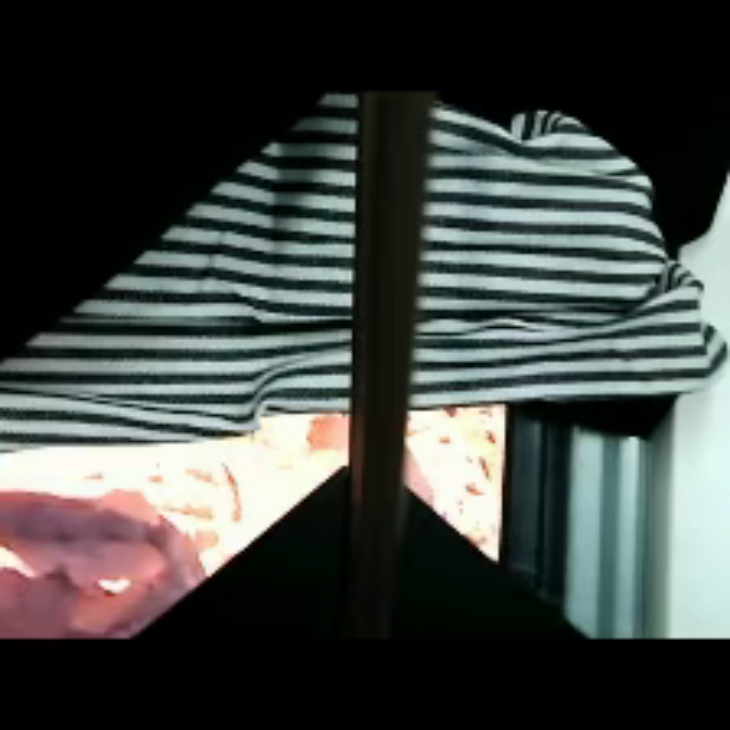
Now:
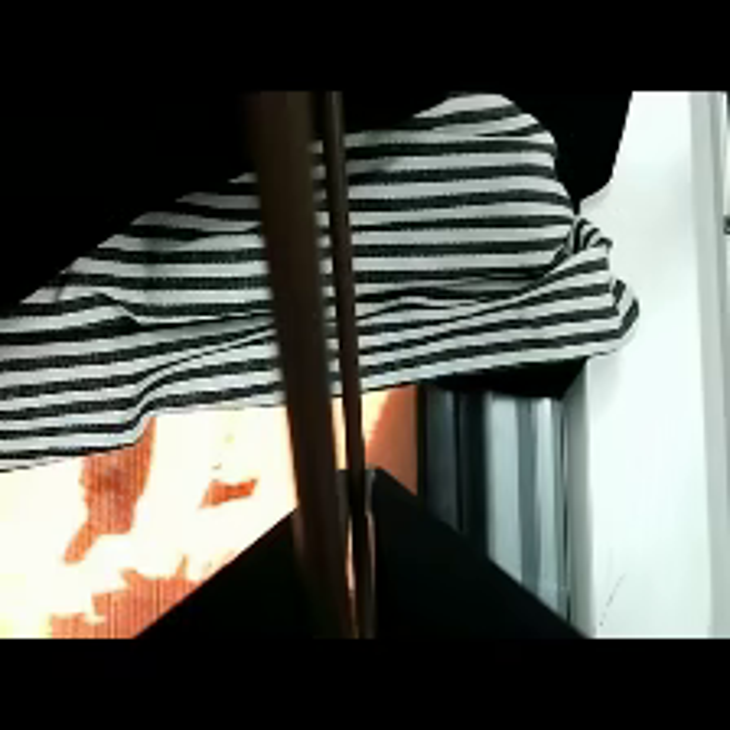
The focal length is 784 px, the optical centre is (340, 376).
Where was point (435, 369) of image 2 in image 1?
[525, 392]
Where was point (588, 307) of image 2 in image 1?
[677, 344]
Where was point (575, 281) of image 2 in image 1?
[665, 318]
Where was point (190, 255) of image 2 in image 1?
[312, 259]
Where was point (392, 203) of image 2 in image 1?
[499, 226]
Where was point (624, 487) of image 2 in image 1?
[708, 534]
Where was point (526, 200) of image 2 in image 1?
[622, 236]
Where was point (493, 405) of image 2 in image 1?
[580, 439]
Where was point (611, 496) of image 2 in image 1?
[694, 542]
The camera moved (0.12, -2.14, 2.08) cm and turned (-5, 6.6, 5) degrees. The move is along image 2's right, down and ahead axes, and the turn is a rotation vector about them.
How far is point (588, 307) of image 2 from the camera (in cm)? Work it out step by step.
In image 1: (677, 344)
Lens distortion: small
Corrected for the turn = (677, 344) rotated by (5, -6.6, -5) degrees = (570, 253)
Shift in y = 253 − 307 = -54 px
Pixels from centre = 253 − 376 = -123 px
Depth = (focal length × move down − pixels from centre × move ahead) / shift = (784 × (-2.14) − (-123) × 2.08) / (-54) = (-1677.76 − (-255.84)) / (-54) = -1421.92 / (-54) = 26.3 cm
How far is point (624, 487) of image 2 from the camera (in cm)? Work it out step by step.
In image 1: (708, 534)
Lens distortion: small
Corrected for the turn = (708, 534) rotated by (5, -6.6, -5) degrees = (608, 431)
Shift in y = 431 − 487 = -56 px
Pixels from centre = 431 − 376 = 55 px
Depth = (focal length × move down − pixels from centre × move ahead) / shift = (784 × (-2.14) − 55 × 2.08) / (-56) = (-1677.76 − 114.4) / (-56) = -1792.16 / (-56) = 32.0 cm
